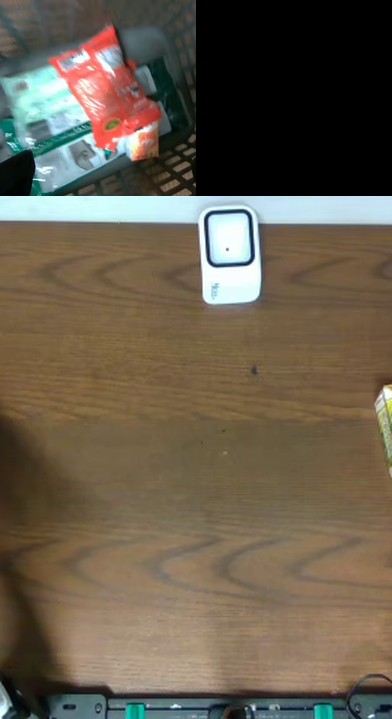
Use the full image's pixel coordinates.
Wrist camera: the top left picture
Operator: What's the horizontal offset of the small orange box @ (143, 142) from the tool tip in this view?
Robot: Right 51 mm
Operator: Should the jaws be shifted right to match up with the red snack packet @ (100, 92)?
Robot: No
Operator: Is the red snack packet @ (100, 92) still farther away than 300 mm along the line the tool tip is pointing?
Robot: No
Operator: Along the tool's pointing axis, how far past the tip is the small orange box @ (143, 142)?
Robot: 156 mm
